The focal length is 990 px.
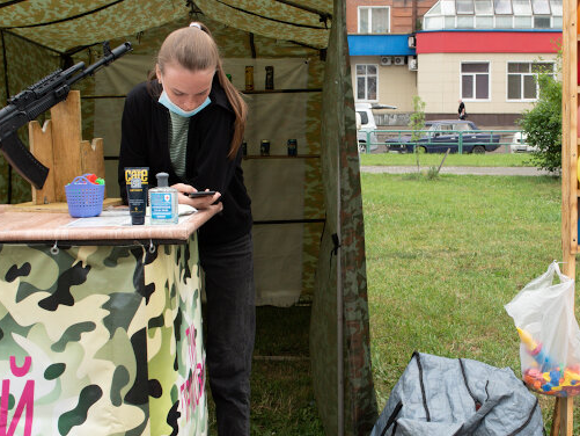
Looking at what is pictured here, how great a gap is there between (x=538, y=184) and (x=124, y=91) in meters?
11.1

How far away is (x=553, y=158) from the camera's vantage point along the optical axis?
17.5 meters

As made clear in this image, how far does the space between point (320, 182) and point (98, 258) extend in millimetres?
4127

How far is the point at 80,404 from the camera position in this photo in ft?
10.6

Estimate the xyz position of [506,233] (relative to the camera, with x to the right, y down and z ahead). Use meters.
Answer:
(2.57, 0.18, 11.54)

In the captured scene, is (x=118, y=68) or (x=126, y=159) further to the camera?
(x=118, y=68)

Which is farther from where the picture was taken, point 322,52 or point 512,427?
point 322,52

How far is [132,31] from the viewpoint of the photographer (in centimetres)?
683

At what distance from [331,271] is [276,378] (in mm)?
1746

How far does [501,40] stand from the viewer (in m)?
37.3

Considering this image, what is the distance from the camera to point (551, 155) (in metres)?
17.5

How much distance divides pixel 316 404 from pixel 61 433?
8.03ft

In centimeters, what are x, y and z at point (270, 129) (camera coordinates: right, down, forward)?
(-13, -63, 721)

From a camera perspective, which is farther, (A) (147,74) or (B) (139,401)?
(A) (147,74)

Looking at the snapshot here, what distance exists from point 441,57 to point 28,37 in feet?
107

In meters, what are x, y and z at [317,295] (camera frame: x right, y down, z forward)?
(0.15, 0.40, 5.18)

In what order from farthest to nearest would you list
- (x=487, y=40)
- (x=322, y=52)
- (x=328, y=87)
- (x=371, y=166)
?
(x=487, y=40) → (x=371, y=166) → (x=322, y=52) → (x=328, y=87)

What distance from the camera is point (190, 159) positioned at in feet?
12.6

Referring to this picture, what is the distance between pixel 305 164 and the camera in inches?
285

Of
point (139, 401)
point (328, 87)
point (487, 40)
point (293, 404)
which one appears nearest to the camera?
point (139, 401)

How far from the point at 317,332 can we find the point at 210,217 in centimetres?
170

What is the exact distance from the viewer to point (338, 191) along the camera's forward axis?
162 inches

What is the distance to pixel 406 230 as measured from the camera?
473 inches
